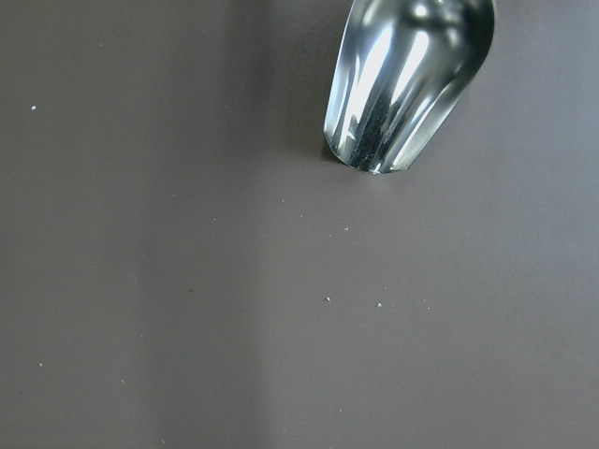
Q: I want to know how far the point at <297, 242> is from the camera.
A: Around 13.1 in.
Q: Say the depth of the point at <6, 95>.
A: 13.0 in.
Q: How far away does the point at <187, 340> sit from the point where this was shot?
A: Maybe 13.2 in.
